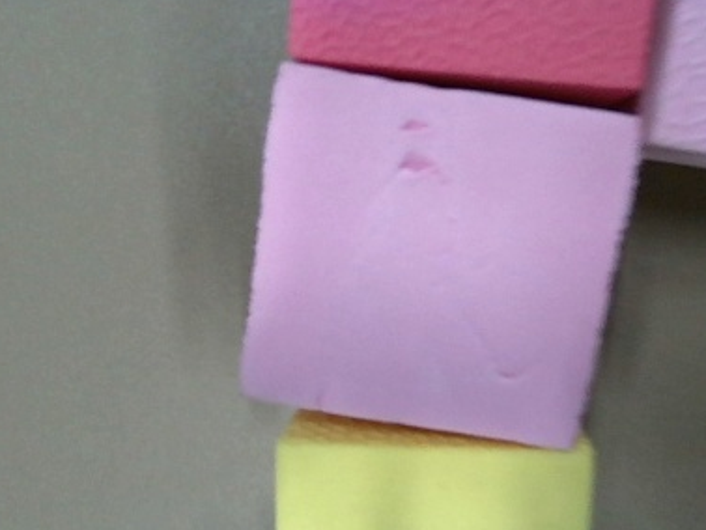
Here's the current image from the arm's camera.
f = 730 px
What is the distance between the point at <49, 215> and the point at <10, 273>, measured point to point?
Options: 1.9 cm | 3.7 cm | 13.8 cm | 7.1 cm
1.9 cm
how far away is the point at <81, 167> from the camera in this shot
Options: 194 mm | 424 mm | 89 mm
194 mm
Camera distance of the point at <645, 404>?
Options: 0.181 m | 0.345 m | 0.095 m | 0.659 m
0.181 m
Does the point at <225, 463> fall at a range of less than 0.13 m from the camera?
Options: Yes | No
No
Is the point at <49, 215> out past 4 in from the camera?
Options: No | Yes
Yes
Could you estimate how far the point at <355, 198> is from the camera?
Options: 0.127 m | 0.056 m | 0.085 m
0.127 m
